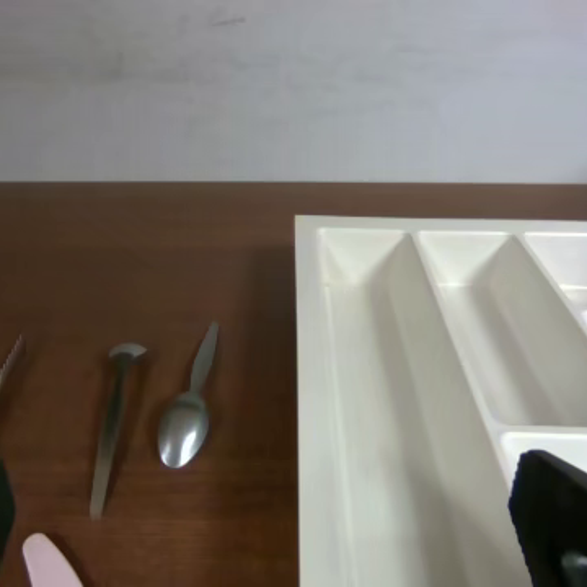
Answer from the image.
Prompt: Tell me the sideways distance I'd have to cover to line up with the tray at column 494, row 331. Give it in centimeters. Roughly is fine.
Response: 17 centimeters to the right.

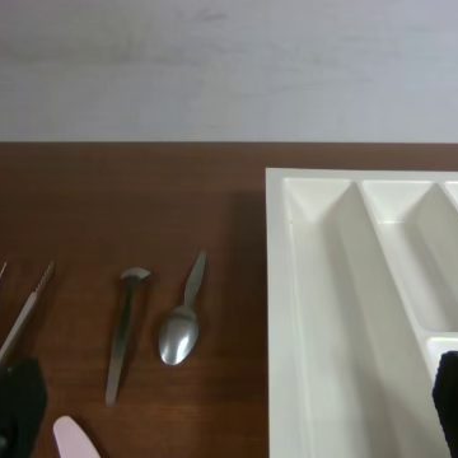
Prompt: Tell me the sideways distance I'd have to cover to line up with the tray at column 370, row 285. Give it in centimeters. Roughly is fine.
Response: 10 centimeters to the right.

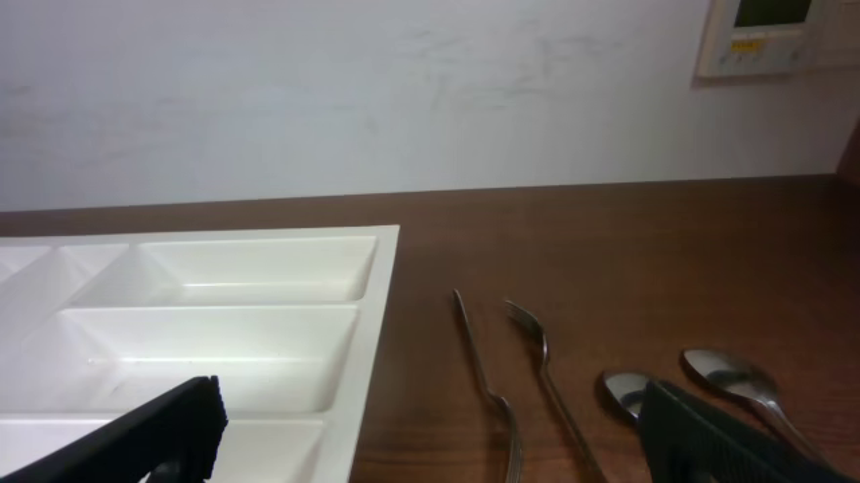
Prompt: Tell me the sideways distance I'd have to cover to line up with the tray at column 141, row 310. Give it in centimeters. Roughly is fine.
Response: 22 centimeters to the left.

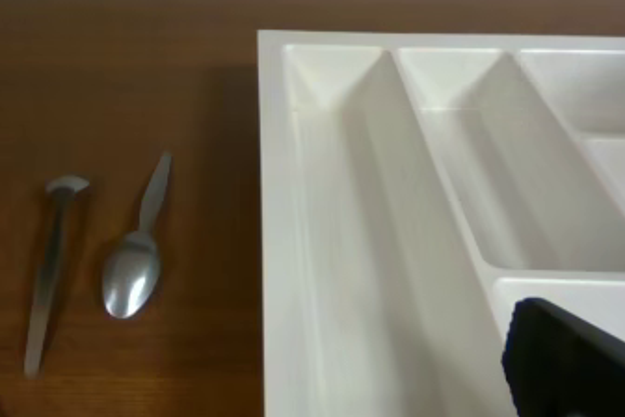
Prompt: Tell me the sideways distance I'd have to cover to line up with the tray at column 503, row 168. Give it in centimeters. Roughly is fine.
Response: 18 centimeters to the right.

